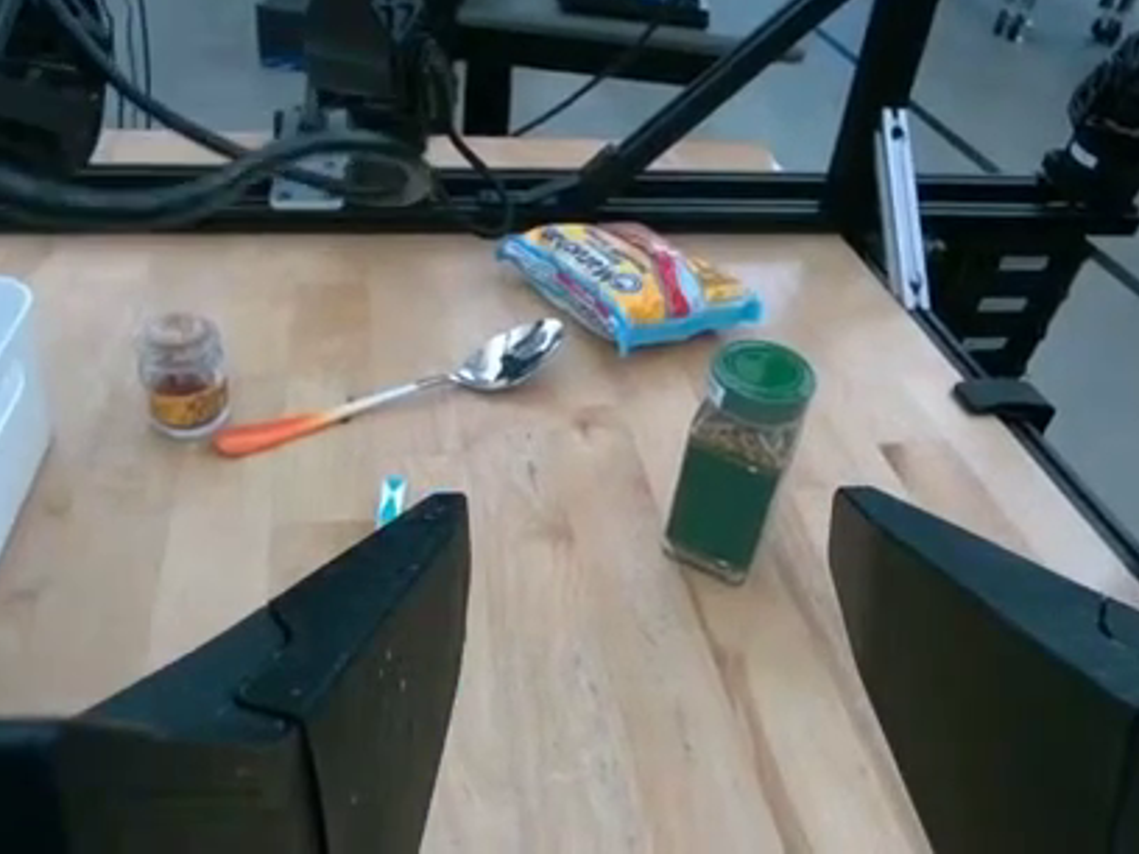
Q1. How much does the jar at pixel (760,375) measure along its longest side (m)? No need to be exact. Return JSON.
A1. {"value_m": 0.11}

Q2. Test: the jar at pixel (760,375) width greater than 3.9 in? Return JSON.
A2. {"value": false}

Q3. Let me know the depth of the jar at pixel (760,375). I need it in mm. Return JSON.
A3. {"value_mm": 376}

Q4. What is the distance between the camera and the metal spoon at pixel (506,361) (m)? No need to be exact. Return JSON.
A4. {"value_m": 0.52}

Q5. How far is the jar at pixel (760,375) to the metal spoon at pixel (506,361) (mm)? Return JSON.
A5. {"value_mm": 181}

